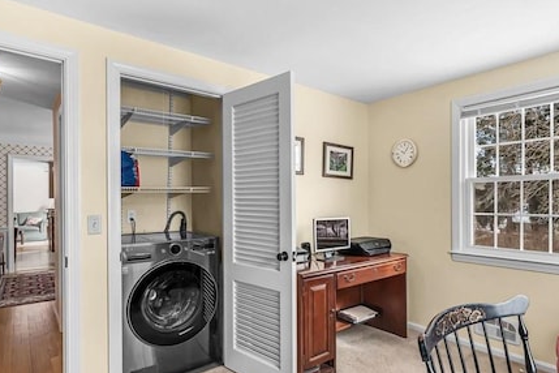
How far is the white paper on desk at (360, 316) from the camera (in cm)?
341.6
